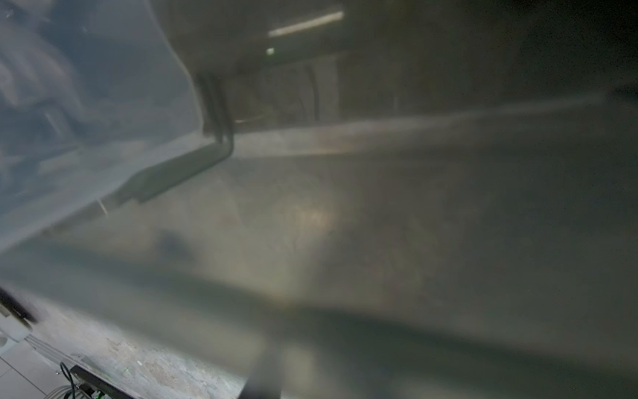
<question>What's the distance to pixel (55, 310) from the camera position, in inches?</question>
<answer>About 10.6 inches from the camera.</answer>
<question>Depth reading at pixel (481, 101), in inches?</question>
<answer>Close to 1.8 inches.</answer>
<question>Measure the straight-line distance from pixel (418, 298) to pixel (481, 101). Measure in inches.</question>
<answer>~2.0 inches</answer>
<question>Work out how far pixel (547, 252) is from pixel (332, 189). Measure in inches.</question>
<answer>Approximately 2.0 inches.</answer>
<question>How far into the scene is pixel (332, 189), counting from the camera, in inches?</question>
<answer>Roughly 2.6 inches from the viewpoint.</answer>
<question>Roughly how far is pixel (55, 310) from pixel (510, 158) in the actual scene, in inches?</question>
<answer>16.6 inches or so.</answer>
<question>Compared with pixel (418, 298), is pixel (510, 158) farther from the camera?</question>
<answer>No.</answer>
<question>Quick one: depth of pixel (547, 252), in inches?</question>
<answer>Approximately 2.1 inches.</answer>
